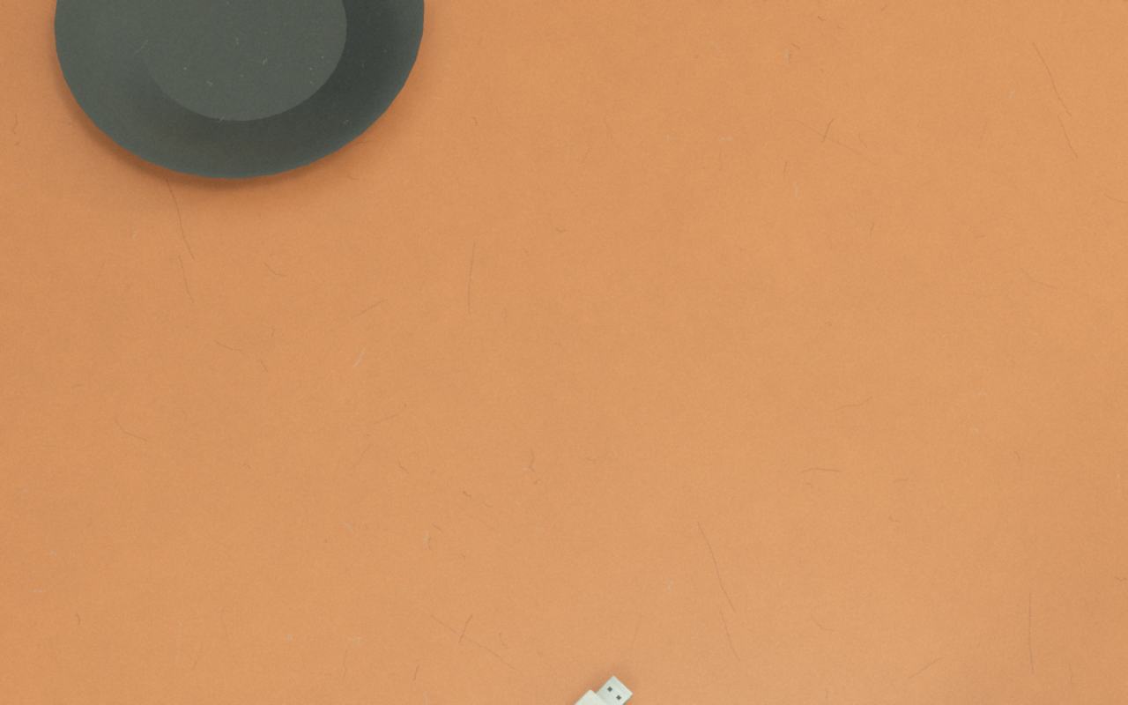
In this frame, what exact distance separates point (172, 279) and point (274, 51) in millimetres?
129

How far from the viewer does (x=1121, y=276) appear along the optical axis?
1089 millimetres

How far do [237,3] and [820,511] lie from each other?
0.381 m

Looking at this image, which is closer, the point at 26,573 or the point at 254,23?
the point at 26,573

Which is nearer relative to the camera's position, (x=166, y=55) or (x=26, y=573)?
(x=26, y=573)

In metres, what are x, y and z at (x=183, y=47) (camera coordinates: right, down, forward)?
(-0.186, -0.149, 1.126)

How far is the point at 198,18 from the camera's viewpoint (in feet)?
3.715

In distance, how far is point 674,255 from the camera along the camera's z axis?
1090 millimetres

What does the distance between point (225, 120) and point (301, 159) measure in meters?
0.051

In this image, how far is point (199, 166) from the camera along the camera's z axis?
1085 millimetres

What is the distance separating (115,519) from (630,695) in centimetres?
24.5

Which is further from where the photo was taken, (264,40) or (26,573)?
(264,40)

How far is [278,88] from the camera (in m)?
1.118

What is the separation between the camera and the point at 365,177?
110.4 centimetres

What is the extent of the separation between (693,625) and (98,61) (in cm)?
39.6

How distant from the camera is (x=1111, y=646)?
1.019 metres

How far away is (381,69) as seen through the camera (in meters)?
1.111

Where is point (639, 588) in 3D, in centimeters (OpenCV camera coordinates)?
(3.4, 10.5, 102.6)

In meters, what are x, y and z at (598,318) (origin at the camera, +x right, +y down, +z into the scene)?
(0.016, -0.016, 1.077)

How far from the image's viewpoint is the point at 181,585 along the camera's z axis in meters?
1.023

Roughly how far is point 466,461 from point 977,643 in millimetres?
243
